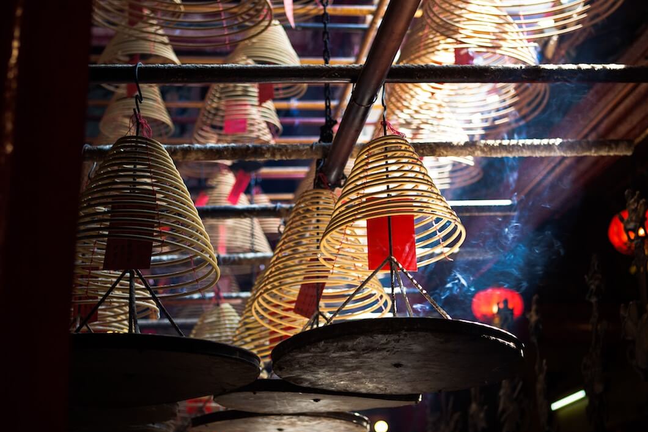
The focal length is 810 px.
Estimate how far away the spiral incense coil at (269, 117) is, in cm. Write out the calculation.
Opposite edges: (264, 102), (277, 137)
True size ≈ 26.7 cm
Size in the image = √((277 - 264)² + (137 - 102)²) = 37 px
Distance = focal length × true size / size in the image = 810 × 26.7 / 37 = 584.5 cm
